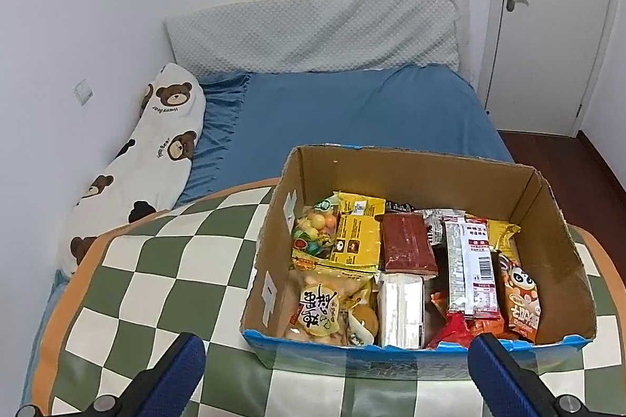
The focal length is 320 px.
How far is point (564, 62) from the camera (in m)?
1.42
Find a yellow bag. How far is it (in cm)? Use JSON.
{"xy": [359, 236], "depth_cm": 39.1}
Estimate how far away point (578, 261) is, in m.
0.29
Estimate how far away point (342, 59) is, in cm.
147.9
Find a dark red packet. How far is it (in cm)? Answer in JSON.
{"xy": [407, 247], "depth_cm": 36.9}
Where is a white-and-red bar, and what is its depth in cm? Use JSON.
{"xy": [473, 273], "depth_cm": 34.3}
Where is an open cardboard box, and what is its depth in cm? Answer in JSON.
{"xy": [562, 262], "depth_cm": 31.5}
